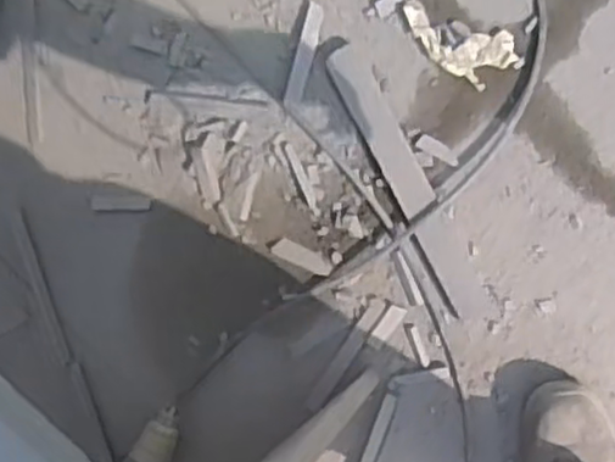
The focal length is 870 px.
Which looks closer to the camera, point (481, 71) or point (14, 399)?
point (14, 399)

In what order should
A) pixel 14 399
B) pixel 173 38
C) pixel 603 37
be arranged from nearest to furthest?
pixel 14 399, pixel 603 37, pixel 173 38

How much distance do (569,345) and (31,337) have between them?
64.1 centimetres

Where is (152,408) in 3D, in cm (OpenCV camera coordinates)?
(-18.7, 22.0, 109.6)

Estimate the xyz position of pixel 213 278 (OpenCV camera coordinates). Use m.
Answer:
(-0.110, 0.059, 1.087)

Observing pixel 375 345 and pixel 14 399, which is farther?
pixel 375 345

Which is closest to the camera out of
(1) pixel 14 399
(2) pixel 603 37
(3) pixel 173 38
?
(1) pixel 14 399

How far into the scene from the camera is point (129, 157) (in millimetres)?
1105

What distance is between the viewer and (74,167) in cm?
111.5

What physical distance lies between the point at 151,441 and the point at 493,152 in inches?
21.22

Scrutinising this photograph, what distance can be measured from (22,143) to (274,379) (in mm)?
409

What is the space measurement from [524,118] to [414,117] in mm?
128

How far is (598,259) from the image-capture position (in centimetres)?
98.8

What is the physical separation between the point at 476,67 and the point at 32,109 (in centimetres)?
52.6

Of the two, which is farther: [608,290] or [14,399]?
[608,290]

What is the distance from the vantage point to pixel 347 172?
1.048 m

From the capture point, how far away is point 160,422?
108.4cm

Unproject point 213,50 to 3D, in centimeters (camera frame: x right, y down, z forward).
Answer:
(-10.3, -20.6, 107.6)

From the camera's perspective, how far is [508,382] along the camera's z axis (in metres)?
1.016

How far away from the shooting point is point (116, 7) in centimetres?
109.4

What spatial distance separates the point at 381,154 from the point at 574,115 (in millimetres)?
229

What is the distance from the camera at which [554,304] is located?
1.004m

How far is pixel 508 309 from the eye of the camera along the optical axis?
101.4 centimetres
